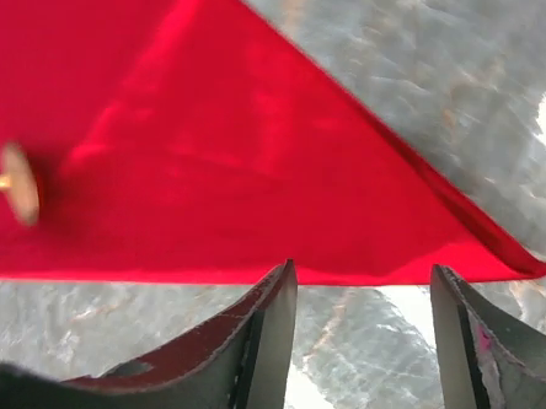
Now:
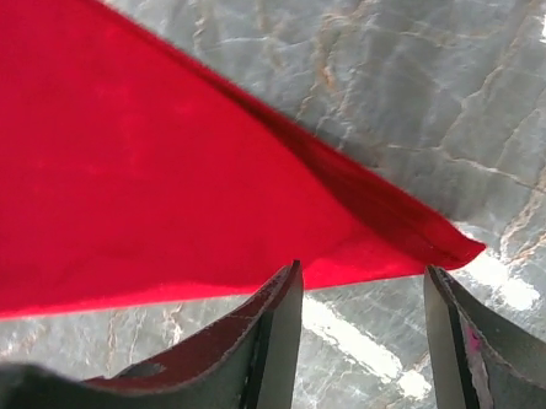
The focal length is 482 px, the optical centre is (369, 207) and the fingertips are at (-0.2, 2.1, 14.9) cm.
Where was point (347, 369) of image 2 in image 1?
[404, 370]
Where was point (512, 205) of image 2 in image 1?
out of view
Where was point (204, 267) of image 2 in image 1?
[305, 257]
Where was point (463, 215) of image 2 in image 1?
[536, 244]
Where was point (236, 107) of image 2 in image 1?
[368, 126]
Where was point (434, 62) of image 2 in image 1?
[534, 120]
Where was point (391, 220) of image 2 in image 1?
[474, 240]
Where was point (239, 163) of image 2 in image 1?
[357, 173]
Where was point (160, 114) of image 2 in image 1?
[303, 125]
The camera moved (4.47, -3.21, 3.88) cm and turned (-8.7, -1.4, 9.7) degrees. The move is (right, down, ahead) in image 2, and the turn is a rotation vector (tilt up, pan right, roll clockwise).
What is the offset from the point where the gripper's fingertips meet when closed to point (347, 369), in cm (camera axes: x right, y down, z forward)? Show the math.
Same point in image 1: (404, 370)
Lens distortion: small
With the camera's turn undone = (404, 370) rotated by (8.7, 1.4, -9.7) degrees = (434, 284)
Shift in x = 434 - 347 = 87 px
Pixels from centre = 434 - 369 = 65 px
Depth = (focal length * move right - pixels from centre * move ahead) / shift = (482 * 4.47 - 65 * 3.88) / 87 = (2154.54 - 252.2) / 87 = 1902.34 / 87 = 21.9 cm
Right of the camera = (x - centre x) * depth / focal length = (347 - 369) * 21.9 / 482 = -1.0 cm
Down from the camera = (y - centre y) * depth / focal length = (369 - 207) * 21.9 / 482 = 7.4 cm
From the fingertips = (right, down, depth) - fingertips = (-1.0, 7.4, 21.9) - (-0.2, 2.1, 14.9) = (-0.8, 5.3, 7.0) cm
Would closing now pinch that exact spot? no
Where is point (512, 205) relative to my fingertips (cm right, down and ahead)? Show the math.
Same point in image 1: out of view, so can't triangulate
Depth: about 16.8 cm
Right of the camera = (x - centre x) * depth / focal length = (512 - 369) * 16.8 / 482 = 5.0 cm
Down from the camera = (y - centre y) * depth / focal length = (205 - 207) * 16.8 / 482 = -0.1 cm
From the fingertips = (right, down, depth) - fingertips = (5.0, -0.1, 16.8) - (-0.2, 2.1, 14.9) = (5.2, -2.2, 1.9) cm
Would closing now pinch that exact spot? no
